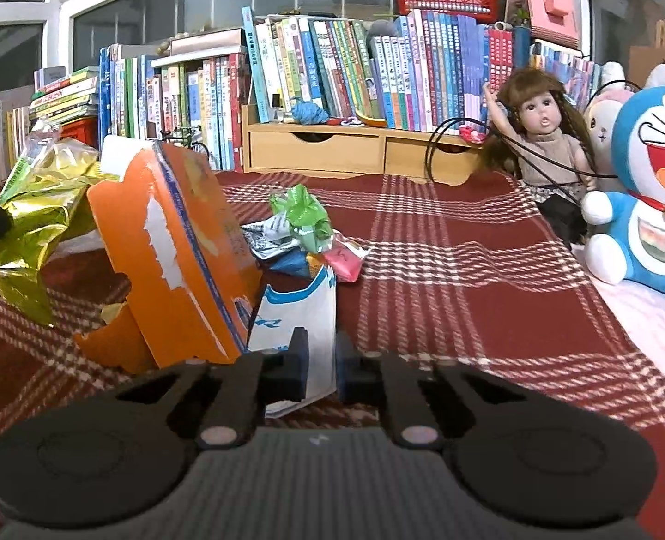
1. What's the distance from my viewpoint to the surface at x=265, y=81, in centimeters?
The depth is 57.5 cm.
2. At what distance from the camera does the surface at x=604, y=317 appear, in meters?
Somewhere near 0.227 m.
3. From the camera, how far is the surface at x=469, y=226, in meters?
The depth is 0.382 m.
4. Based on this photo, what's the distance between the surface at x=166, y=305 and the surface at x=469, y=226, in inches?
Around 13.2 in.
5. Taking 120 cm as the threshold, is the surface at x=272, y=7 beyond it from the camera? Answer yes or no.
No
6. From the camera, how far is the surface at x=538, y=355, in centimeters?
Somewhere near 19.8 cm.
